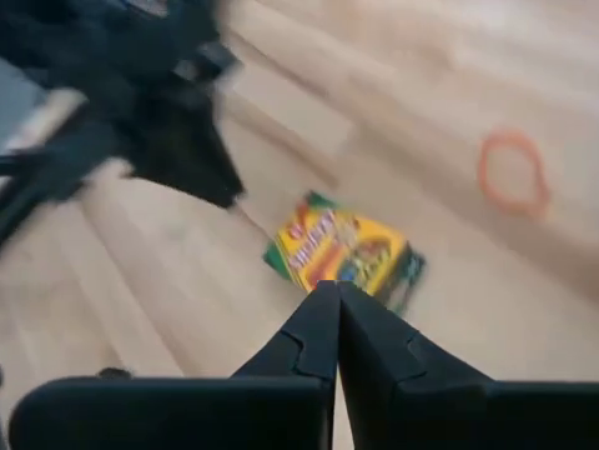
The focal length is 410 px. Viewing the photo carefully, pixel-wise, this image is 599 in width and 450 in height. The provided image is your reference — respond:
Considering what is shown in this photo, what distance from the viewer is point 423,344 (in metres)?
0.07

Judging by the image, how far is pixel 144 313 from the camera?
0.40m

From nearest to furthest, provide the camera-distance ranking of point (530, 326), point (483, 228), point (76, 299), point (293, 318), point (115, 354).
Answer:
point (293, 318), point (530, 326), point (483, 228), point (115, 354), point (76, 299)

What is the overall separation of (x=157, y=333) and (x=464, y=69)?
0.37 metres

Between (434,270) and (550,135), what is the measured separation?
13.8 centimetres

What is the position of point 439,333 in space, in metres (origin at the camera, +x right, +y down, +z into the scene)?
(0.100, 0.077, 0.285)

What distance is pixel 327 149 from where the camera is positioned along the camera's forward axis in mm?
388

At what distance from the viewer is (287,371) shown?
0.06m

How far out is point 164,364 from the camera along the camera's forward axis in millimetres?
367

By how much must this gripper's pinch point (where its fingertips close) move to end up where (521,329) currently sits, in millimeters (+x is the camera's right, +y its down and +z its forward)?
(136, 50, 157)

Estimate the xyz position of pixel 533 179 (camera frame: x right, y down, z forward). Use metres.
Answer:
(0.176, -0.034, 0.300)

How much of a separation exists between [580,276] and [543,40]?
0.681 feet

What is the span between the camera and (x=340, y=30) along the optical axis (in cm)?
44.3

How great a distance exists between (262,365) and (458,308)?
257mm

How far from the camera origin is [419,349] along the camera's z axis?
0.07 metres

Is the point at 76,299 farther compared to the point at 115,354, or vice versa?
the point at 76,299

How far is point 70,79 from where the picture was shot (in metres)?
0.26

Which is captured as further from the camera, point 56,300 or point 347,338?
point 56,300

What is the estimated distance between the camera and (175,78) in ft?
0.90

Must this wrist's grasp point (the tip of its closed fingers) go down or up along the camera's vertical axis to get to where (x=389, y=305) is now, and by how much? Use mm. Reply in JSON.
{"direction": "down", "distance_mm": 42}

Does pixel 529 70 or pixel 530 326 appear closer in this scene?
pixel 530 326

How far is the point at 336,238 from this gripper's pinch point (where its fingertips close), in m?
0.21

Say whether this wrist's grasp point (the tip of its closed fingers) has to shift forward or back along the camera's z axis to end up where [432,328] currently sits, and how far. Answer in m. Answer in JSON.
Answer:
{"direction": "forward", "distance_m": 0.180}

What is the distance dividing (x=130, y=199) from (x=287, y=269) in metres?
0.25

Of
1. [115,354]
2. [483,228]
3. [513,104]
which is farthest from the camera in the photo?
[115,354]

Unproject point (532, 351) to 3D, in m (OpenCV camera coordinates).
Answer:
(0.151, 0.082, 0.259)

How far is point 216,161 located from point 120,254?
0.689 ft
